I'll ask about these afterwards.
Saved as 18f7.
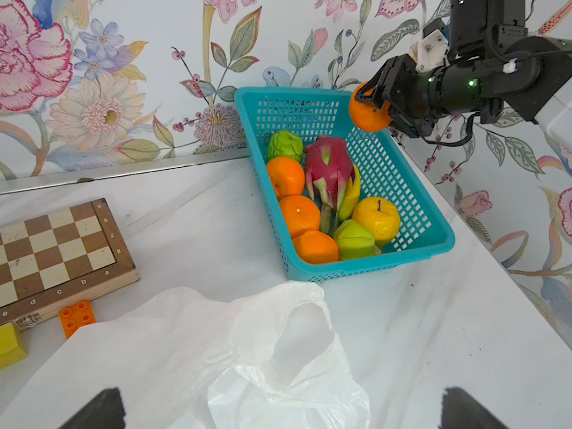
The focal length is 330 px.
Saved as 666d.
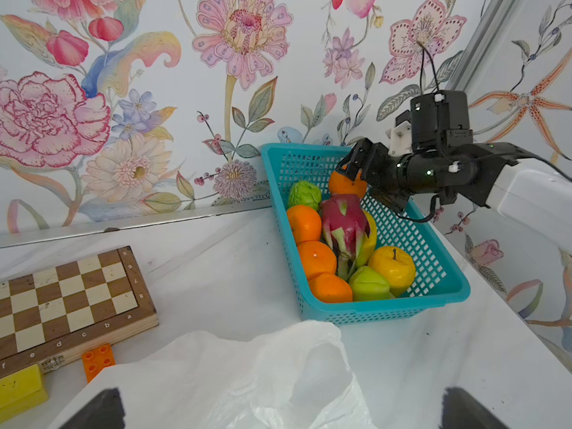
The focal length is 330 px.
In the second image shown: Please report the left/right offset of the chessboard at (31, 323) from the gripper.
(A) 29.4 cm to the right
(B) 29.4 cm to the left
(B) 29.4 cm to the left
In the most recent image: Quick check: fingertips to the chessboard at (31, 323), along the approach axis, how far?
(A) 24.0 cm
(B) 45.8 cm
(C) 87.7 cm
(A) 24.0 cm
